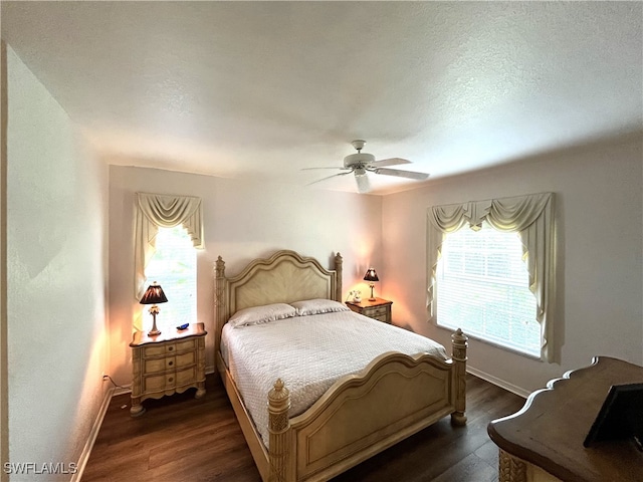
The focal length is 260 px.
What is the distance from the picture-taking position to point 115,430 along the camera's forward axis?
227 centimetres

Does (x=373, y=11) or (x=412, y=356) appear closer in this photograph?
(x=373, y=11)

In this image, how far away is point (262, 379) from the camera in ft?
6.22

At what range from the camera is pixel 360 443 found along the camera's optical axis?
6.09 feet

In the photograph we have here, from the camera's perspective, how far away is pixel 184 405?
264cm

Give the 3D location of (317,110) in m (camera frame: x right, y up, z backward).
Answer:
(-0.02, 0.83, -1.65)

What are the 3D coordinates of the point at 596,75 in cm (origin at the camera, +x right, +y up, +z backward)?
(139, 84, -132)

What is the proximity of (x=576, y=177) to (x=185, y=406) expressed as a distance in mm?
4466

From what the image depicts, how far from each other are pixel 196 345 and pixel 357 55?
116 inches

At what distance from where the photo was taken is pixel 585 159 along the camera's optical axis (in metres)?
2.44

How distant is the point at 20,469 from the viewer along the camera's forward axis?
1.13 meters

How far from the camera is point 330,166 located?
284cm

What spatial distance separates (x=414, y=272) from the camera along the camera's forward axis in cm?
411

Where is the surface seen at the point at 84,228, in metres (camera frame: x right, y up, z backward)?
(-1.85, 0.10, -2.02)

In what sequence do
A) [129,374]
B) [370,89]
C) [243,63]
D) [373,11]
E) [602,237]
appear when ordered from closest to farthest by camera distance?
[373,11] → [243,63] → [370,89] → [602,237] → [129,374]

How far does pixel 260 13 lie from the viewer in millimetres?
941

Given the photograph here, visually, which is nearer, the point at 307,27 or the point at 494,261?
the point at 307,27

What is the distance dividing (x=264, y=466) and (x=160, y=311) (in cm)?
205

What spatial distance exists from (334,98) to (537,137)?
5.86 feet

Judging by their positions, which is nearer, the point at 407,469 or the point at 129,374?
the point at 407,469

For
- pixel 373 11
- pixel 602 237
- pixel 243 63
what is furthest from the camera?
pixel 602 237

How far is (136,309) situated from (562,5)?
12.7 feet

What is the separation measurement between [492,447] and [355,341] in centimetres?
133
